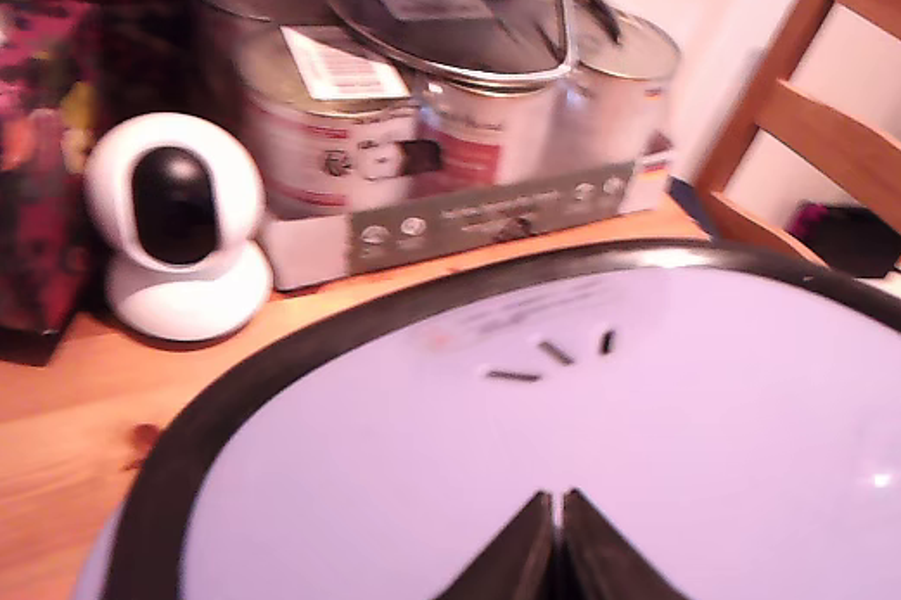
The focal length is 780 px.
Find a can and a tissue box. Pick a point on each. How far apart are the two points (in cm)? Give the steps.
Can: pixel (339, 154), depth ≈ 43.5 cm
Tissue box: pixel (25, 249), depth ≈ 35.8 cm
Difference in the image plane ≈ 13.9 cm
Depth difference = 43.5 - 35.8 = 7.7 cm
Straight-line distance = √(difference in the image plane² + depth difference²) = √(13.9² + 7.7²) = 15.9 cm
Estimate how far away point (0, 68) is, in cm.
33.2
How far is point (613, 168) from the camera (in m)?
0.568
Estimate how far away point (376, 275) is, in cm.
50.1
